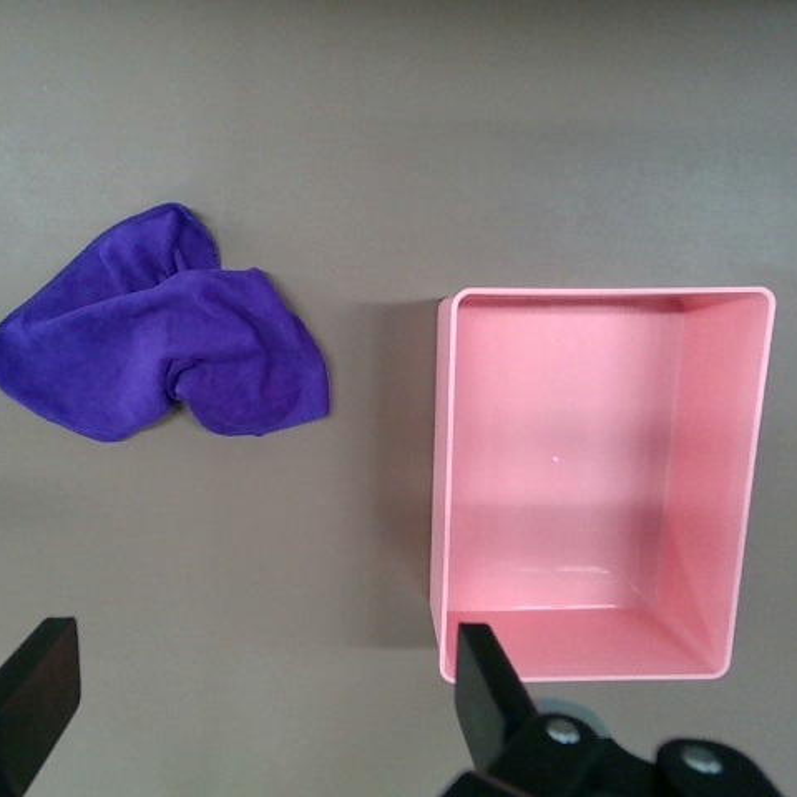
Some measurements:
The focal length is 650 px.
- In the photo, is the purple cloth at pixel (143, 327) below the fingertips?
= no
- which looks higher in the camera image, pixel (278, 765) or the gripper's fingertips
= the gripper's fingertips
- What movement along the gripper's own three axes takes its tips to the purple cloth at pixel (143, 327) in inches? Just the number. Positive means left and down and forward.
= (5.4, -3.0, 16.2)
